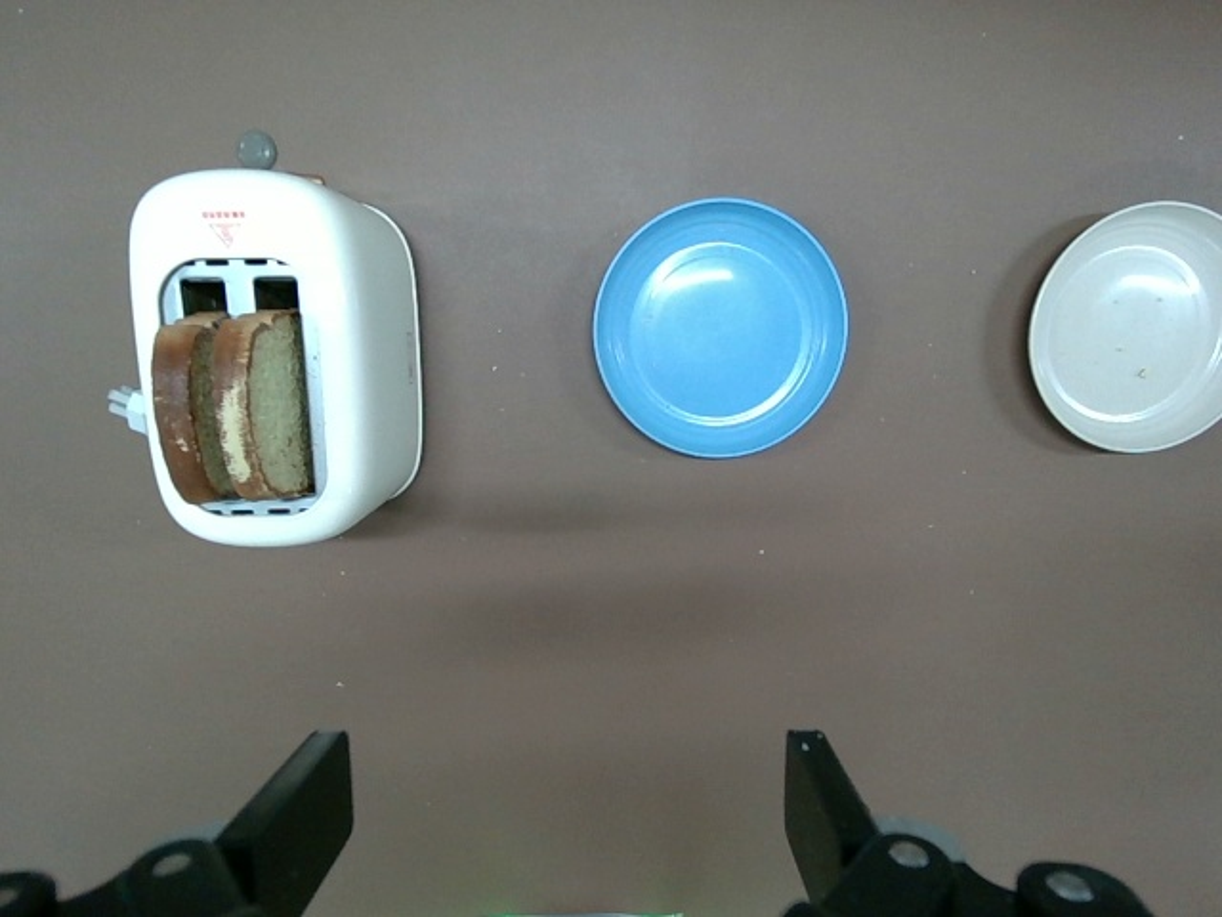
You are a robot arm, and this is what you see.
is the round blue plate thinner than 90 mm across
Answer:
No.
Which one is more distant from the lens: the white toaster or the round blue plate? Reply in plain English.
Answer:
Probably the round blue plate.
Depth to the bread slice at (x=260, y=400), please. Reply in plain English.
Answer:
That's 393 mm.
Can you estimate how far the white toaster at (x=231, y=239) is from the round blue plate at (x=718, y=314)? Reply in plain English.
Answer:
Looks like 344 mm.
